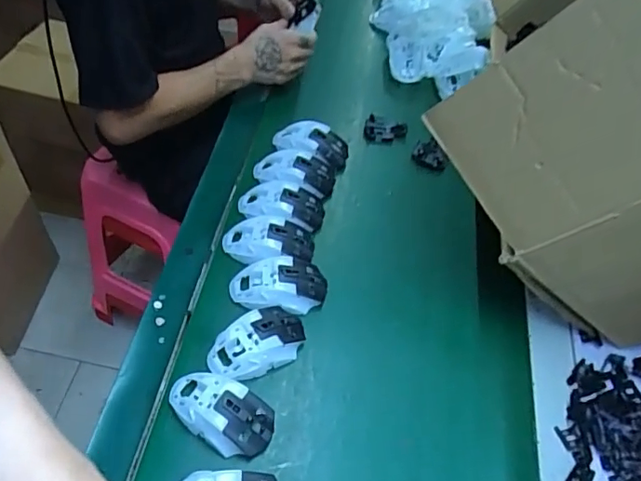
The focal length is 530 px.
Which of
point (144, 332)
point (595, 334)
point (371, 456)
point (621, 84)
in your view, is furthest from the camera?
point (595, 334)

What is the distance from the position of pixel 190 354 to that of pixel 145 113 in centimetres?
38.9

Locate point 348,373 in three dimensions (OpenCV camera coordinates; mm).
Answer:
(30, 152, 595)

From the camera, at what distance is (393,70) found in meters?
0.931

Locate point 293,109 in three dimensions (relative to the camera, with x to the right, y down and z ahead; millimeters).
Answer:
(-50, -218, 917)

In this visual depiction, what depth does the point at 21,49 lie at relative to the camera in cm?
157.8

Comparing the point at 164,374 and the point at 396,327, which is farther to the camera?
the point at 396,327

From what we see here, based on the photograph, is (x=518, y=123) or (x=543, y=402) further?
(x=543, y=402)

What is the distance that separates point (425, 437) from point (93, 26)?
74.0 cm

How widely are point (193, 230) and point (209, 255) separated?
4.7 cm

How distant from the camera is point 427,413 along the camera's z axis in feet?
1.873

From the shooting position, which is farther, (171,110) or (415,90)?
(415,90)

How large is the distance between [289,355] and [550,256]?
287 mm

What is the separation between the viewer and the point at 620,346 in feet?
2.154

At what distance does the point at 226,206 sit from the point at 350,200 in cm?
17.6

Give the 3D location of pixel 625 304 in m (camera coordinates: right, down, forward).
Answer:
(0.311, 0.069, 0.585)

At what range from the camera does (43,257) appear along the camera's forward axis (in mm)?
1466

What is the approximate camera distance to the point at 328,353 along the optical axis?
0.609 m

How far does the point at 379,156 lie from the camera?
33.13 inches

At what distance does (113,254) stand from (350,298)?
1064 mm

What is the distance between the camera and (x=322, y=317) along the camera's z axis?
2.104ft

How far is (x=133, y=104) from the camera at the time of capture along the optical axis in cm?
78.9

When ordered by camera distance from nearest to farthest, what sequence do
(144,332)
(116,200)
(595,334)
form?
1. (144,332)
2. (595,334)
3. (116,200)
